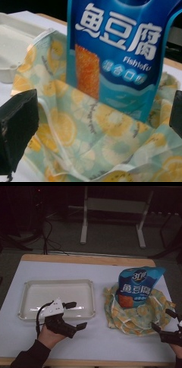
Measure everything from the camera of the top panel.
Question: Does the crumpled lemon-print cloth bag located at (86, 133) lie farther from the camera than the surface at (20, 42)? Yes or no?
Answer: No.

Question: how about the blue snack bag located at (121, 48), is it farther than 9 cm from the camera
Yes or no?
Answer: Yes.

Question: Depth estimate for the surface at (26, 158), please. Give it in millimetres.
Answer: 197 mm.

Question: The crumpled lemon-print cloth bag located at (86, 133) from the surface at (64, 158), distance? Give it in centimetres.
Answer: 4.0 cm.

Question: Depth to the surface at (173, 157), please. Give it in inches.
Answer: 6.0 in.

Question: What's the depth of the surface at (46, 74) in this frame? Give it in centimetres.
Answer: 20.6 cm.

